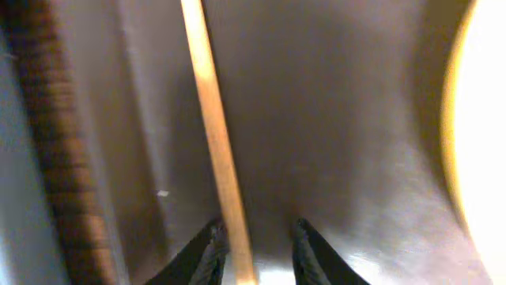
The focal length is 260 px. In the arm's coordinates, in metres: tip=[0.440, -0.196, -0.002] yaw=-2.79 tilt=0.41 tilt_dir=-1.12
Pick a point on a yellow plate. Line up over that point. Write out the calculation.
Yellow plate: at (473, 123)
Going straight down, the gripper lands at: (252, 233)
Offset right in the picture: about 0.072 m
Offset up in the picture: about 0.042 m
Picture right, in the arm's axes = (cos(yaw), sin(yaw)) = (cos(-2.79), sin(-2.79)) = (-0.939, -0.344)
Picture up, in the arm's axes = (-sin(yaw), cos(yaw)) = (0.344, -0.939)
Move = offset right * picture right + offset up * picture up = 0.072 * (-0.939, -0.344) + 0.042 * (0.344, -0.939) = (-0.053, -0.064) m
Goal = tip + move = (0.440, -0.196) + (-0.053, -0.064) = (0.387, -0.260) m
Length of the move = sqrt((-0.053)^2 + (-0.064)^2) = 0.083 m
Lined up to begin with (within 0.02 m)? 0.083 >= 0.02, so no
